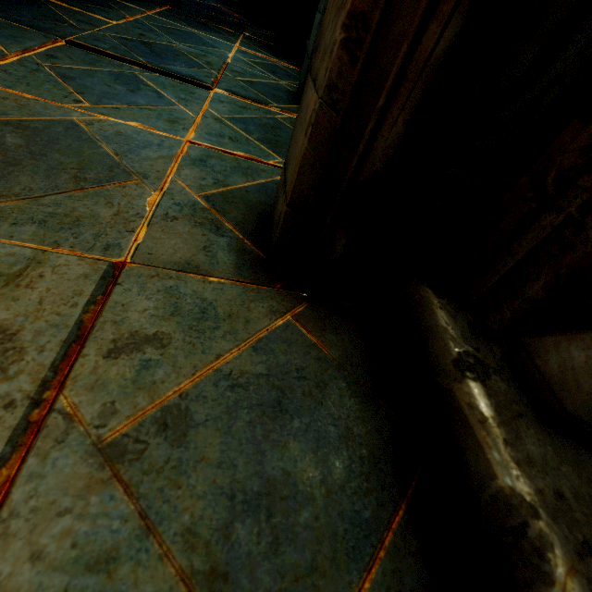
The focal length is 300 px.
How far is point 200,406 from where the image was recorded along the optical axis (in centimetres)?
76

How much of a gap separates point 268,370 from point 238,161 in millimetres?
1398

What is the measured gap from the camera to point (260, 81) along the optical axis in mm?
3059

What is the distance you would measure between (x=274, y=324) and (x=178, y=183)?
92cm

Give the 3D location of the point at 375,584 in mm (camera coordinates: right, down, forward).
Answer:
(168, 613, 630)

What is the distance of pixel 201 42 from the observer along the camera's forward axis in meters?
3.51

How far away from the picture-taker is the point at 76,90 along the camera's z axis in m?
1.78

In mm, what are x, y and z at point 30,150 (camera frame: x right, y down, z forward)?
(-1135, -622, 1264)

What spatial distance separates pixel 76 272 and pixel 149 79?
212 centimetres

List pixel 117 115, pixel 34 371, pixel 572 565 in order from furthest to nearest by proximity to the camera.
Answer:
pixel 117 115, pixel 34 371, pixel 572 565

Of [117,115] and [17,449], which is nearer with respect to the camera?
[17,449]

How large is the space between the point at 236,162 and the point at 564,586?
1.98m

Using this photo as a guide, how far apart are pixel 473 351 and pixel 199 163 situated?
62.3 inches

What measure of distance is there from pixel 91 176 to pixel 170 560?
4.57 feet

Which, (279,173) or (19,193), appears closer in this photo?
(19,193)

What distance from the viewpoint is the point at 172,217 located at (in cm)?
126

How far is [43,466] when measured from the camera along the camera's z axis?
598mm

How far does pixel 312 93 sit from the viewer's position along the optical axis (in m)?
0.90

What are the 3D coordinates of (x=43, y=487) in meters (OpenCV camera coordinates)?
(-0.49, 0.37, 0.58)

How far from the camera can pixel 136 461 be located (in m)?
0.65

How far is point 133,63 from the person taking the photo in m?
2.35

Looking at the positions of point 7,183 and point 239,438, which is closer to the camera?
point 239,438

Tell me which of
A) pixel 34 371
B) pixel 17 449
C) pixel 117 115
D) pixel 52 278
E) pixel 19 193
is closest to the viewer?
pixel 17 449
